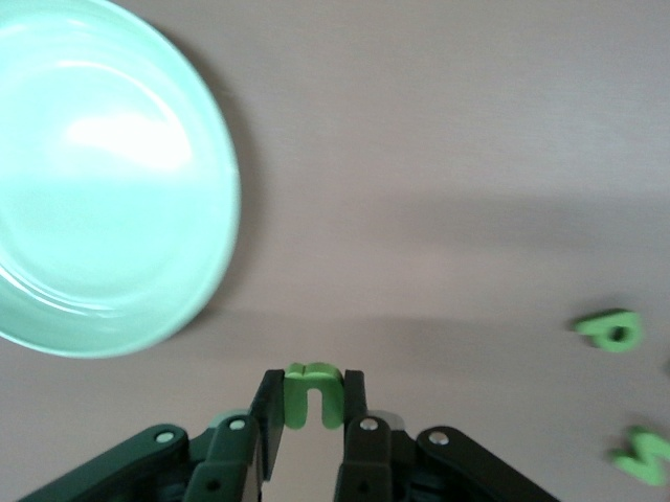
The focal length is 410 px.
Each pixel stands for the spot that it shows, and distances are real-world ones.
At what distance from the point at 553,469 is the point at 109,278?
1.035 feet

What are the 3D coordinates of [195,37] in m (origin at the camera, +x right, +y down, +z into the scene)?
(-0.080, -0.122, 0.224)

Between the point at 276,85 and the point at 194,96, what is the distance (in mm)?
45

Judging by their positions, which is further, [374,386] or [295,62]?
[374,386]

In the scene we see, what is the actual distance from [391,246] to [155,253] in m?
0.14

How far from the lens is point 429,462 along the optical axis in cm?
10.4

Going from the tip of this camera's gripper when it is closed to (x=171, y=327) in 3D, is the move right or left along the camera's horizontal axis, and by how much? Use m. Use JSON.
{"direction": "left", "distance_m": 0.085}

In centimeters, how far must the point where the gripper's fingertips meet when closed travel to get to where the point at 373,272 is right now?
10.3

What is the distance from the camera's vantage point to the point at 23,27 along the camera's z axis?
217mm

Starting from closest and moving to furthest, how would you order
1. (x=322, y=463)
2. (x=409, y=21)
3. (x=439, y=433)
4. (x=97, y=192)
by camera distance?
(x=439, y=433) → (x=409, y=21) → (x=97, y=192) → (x=322, y=463)

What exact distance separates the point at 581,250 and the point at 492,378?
95 millimetres

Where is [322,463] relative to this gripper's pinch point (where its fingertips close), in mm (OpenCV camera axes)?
(0, 81, 112)

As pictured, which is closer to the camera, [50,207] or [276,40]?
[276,40]

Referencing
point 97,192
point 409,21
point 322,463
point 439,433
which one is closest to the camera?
point 439,433

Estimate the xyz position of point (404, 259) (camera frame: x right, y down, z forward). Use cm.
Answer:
(4.0, 0.3, 24.5)

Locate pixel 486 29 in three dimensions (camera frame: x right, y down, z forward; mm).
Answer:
(80, -122, 218)

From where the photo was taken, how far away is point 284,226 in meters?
0.24

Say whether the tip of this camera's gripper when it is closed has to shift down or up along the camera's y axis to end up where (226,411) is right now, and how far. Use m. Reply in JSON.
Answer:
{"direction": "down", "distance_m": 0.043}

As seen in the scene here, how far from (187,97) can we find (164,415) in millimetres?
206

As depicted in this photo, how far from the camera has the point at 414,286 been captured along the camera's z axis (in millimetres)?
248

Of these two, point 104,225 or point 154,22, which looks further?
point 104,225

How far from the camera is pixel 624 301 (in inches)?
9.64

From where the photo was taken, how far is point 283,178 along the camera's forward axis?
0.780ft

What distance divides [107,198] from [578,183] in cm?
27.7

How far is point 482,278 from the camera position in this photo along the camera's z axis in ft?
0.81

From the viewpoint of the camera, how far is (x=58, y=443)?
28.3cm

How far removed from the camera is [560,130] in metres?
0.23
